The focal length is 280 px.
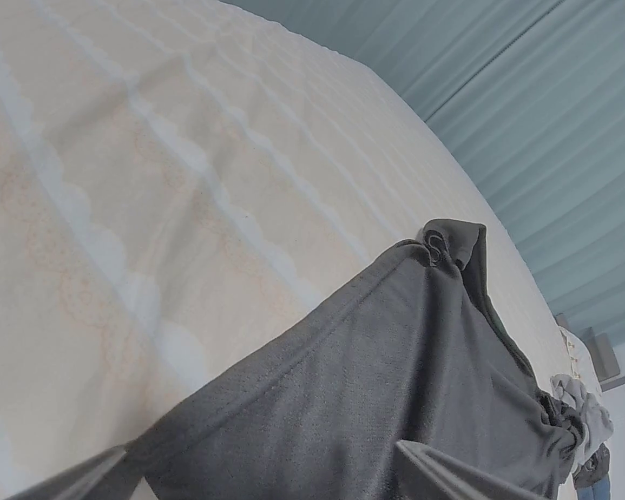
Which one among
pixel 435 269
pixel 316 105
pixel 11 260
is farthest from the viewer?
pixel 316 105

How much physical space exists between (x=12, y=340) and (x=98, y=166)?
0.299ft

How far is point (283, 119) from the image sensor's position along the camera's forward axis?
0.259m

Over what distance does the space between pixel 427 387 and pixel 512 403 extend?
0.661 feet

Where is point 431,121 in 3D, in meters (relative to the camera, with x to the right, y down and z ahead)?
(0.612, -0.668, 1.388)

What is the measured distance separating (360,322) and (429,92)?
5.103ft

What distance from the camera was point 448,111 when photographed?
1330mm

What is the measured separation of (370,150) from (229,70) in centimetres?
19.4

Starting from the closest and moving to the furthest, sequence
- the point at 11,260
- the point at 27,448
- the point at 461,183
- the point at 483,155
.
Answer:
the point at 27,448, the point at 11,260, the point at 461,183, the point at 483,155

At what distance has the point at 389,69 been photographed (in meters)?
1.372

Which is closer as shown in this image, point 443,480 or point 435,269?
point 443,480

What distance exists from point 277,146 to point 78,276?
0.578 feet

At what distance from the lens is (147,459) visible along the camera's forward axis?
6.2 cm

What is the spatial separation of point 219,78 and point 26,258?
0.752ft

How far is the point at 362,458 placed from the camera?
0.108 m

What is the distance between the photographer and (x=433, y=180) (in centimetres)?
52.5

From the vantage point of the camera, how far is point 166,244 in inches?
4.55

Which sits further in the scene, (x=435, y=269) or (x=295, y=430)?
(x=435, y=269)

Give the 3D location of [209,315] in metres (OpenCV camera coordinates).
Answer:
(-0.043, 0.027, 0.109)

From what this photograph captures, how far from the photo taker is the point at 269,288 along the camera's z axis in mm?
138

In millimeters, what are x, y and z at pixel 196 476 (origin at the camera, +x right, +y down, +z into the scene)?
(-37, 74, 68)

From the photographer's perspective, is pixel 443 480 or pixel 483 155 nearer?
pixel 443 480

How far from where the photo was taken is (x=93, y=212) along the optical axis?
10.1 centimetres
